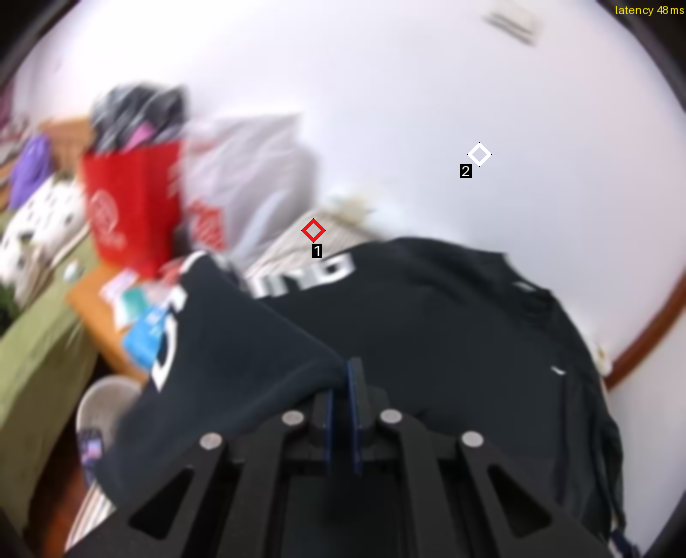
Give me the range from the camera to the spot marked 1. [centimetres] 40.8 cm.
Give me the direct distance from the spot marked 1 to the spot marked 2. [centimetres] 30.6 cm.
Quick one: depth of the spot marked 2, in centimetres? 33.8 cm.
